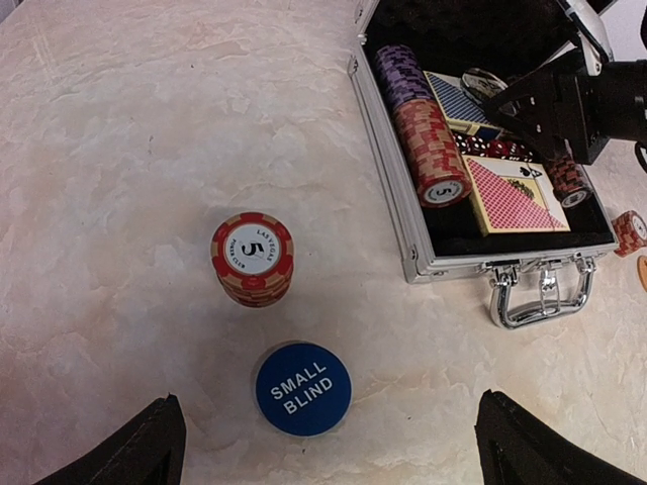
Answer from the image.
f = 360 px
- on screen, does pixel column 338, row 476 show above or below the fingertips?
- Below.
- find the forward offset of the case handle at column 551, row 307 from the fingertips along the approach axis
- 10.7 centimetres.
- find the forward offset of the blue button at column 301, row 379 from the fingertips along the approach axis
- 6.2 centimetres.
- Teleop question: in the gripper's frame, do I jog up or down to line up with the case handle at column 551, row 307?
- Down.
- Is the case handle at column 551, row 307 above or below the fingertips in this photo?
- Above.
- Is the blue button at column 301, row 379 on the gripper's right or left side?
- Left.
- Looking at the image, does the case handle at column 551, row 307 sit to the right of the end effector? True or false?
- True.
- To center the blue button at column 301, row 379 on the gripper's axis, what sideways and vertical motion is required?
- Left: 1.3 centimetres / down: 5.1 centimetres.
